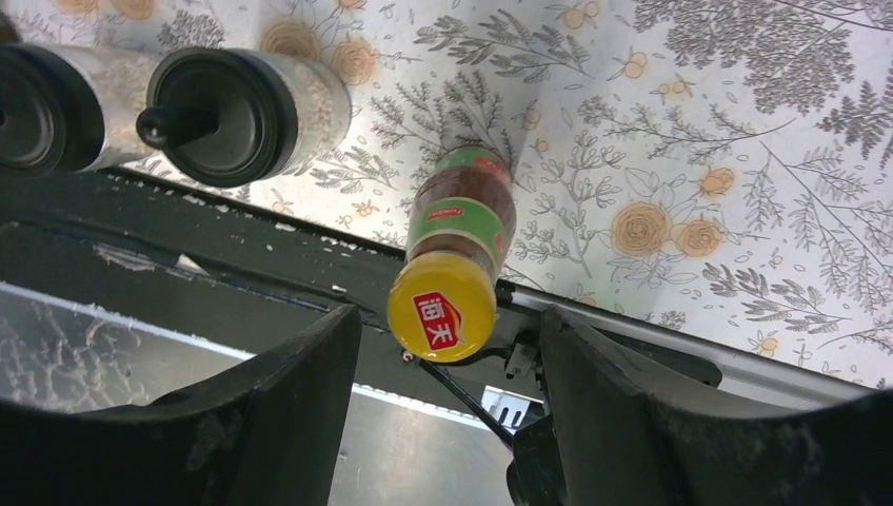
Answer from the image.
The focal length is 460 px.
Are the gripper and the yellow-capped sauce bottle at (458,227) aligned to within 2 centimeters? Yes
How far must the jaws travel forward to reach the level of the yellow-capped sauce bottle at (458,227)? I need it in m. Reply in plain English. Only counting the approach direction, the yellow-capped sauce bottle at (458,227) is forward of the fingertip plane by 0.032 meters.
